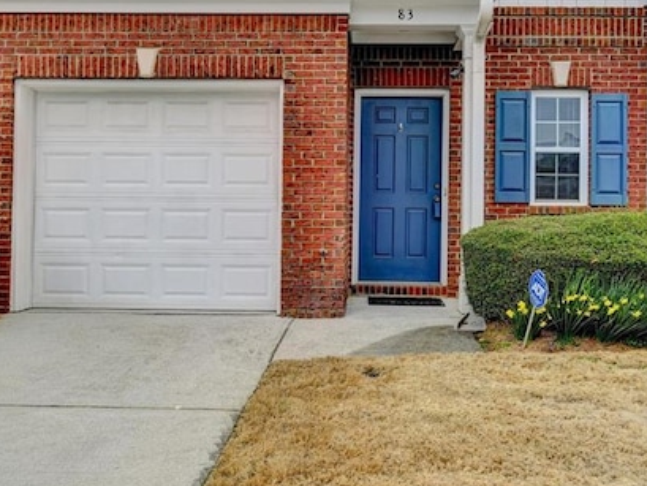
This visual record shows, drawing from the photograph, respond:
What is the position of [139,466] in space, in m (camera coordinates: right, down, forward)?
(-0.82, 1.00, 2.80)

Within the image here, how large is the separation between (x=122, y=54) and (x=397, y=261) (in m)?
3.65

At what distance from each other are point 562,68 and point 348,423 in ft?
16.7

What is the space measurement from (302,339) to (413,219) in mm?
2506

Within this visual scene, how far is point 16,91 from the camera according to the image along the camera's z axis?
6054 mm

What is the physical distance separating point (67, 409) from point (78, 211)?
3.12m

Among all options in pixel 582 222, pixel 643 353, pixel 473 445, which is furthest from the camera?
pixel 582 222

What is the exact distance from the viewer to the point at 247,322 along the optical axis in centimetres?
562

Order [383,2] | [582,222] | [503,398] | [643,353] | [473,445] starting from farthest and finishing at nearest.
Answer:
[383,2] → [582,222] → [643,353] → [503,398] → [473,445]

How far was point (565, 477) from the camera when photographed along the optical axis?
2415 millimetres

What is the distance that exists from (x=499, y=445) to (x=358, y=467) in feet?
2.23

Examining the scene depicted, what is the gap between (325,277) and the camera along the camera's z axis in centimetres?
576

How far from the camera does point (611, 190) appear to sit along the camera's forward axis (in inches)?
252

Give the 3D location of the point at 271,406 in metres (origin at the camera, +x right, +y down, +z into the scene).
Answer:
(-0.29, 0.91, 3.41)

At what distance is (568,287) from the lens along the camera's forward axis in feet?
14.6

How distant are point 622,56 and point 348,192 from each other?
136 inches

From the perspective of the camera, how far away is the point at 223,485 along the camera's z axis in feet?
8.27

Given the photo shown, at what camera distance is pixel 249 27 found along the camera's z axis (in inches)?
228

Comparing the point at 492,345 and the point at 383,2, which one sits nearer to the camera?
the point at 492,345

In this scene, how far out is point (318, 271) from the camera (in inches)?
227

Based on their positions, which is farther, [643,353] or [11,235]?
[11,235]

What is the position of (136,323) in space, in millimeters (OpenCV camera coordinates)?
(-1680, 726, 5589)

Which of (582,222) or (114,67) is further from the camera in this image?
(114,67)
